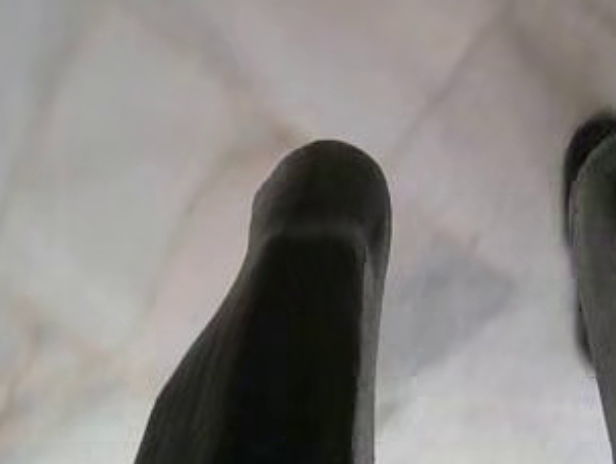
[request] Say how far point (x=517, y=53) is from the tiled floor seen at (x=11, y=68). (in cm) Number only.
[reply] 37.5
[request] Depth to the tiled floor seen at (x=11, y=68), please. (in cm) Number only.
[reply] 64.6
[request] So how far away from us is point (x=517, y=53) in this picture? (in cm) Number only.
[reply] 56.0
[request] What depth would a depth sensor at the camera report for point (x=326, y=19)? (in cm) Number only.
[reply] 58.4
[request] i need the depth for point (x=403, y=82)
(in cm) Number only.
[reply] 58.0
[request] From point (x=501, y=41), how far is point (x=326, y=19)? (in cm) Number only.
[reply] 12.5
